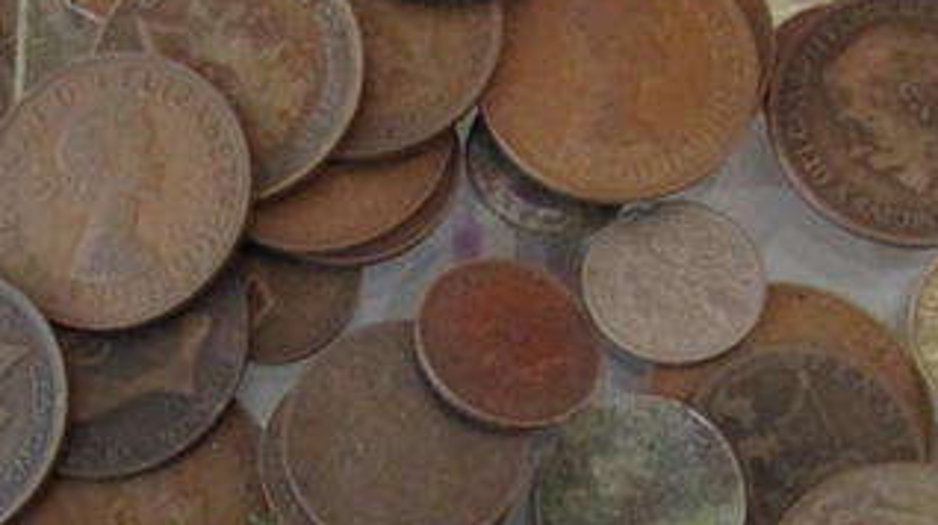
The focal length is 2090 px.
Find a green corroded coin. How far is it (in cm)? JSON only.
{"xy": [641, 499], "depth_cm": 21.2}
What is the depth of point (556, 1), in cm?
22.7
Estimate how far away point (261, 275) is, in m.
0.23
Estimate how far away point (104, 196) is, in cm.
21.7
